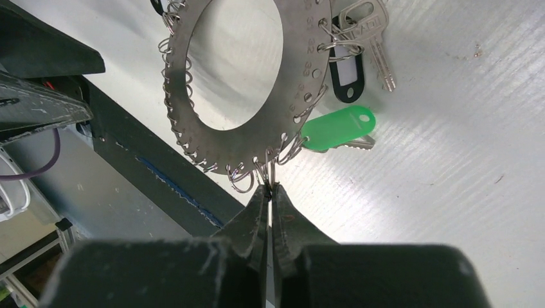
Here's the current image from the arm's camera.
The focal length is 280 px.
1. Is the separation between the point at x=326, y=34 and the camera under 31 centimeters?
Yes
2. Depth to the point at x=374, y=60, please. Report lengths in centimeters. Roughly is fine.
I'd say 16 centimeters.
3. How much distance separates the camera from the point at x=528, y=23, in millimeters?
Roughly 120 millimeters.
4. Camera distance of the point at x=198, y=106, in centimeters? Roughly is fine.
About 25 centimeters from the camera.
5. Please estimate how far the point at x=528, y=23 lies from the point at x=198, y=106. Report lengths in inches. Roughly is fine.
I'd say 9 inches.
